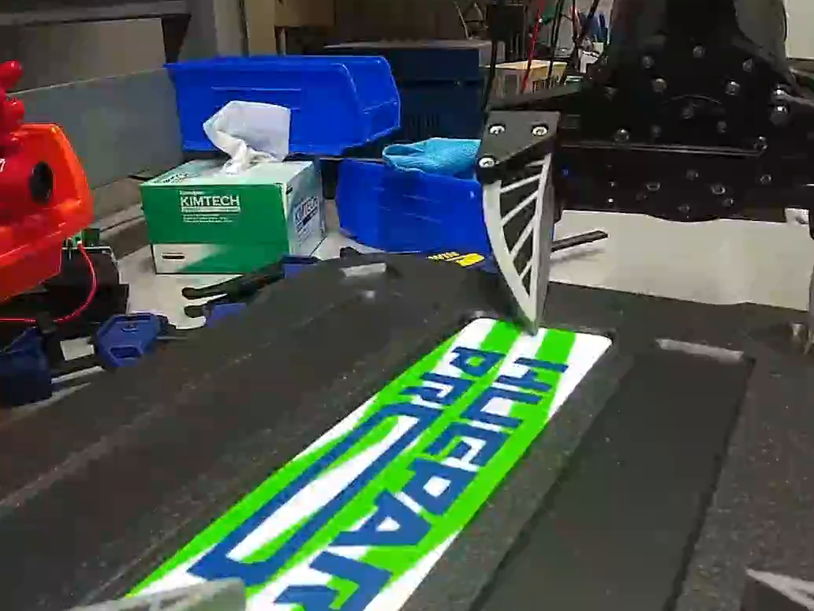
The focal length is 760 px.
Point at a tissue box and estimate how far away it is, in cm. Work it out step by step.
Location: (214, 220)
Edge pixels: (145, 216), (322, 216)
Size in the image = 322 - 145 = 177 px
Actual size ~ 14.4 cm
Distance from the camera = focal length * actual size / size in the image = 760 * 14.4 / 177 = 61.8 cm
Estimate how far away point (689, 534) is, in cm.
13.7
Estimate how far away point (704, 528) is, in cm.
13.9
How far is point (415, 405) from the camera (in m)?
0.183
